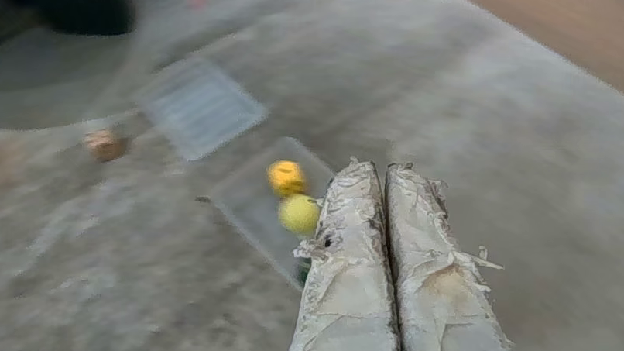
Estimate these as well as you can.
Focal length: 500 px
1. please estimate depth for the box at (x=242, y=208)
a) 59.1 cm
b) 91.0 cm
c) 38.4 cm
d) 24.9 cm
b
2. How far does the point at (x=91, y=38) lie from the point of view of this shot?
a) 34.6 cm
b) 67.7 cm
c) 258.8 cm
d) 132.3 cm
d
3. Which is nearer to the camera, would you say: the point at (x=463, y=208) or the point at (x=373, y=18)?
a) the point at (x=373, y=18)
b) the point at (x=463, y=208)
b
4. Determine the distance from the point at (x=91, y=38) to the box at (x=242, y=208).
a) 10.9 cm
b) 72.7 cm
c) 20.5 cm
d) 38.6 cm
b
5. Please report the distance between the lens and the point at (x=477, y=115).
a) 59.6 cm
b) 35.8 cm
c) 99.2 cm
c
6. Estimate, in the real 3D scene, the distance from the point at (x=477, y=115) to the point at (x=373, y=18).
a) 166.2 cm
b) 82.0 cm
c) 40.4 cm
c
